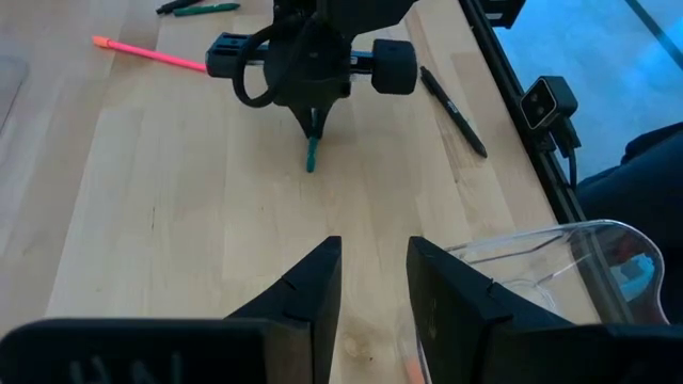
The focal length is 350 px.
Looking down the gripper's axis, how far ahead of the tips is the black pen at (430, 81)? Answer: 0.353 m.
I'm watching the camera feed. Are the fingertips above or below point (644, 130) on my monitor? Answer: Below.
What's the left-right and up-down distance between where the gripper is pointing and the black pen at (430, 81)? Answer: 0.095 m to the right and 0.042 m up.
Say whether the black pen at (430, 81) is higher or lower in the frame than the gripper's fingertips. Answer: Higher.
